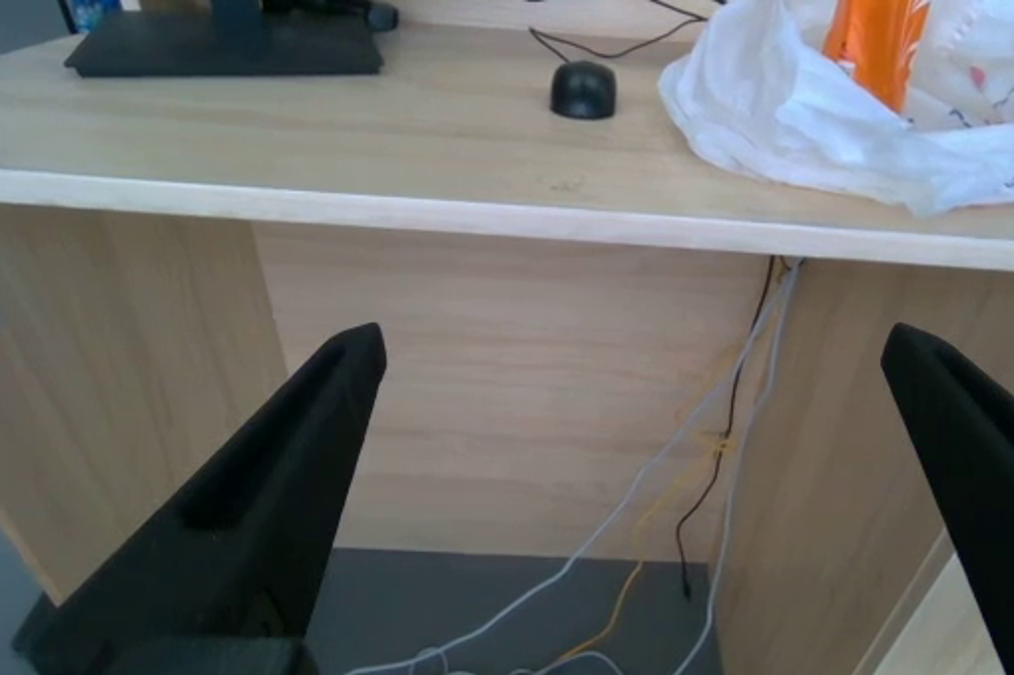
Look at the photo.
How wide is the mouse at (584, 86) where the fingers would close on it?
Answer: 4.9 cm or so.
